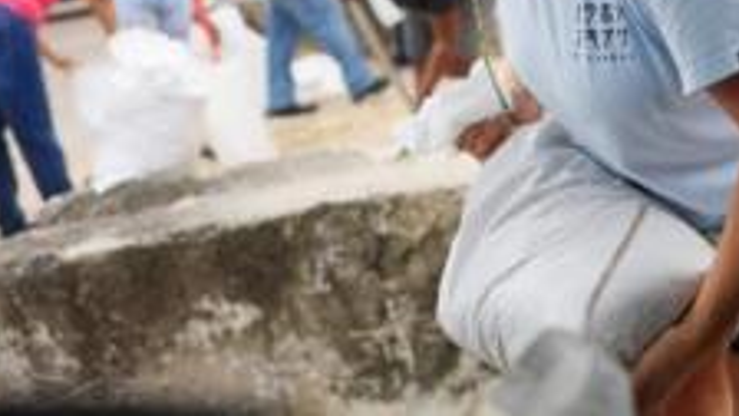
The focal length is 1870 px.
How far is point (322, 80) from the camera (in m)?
9.44
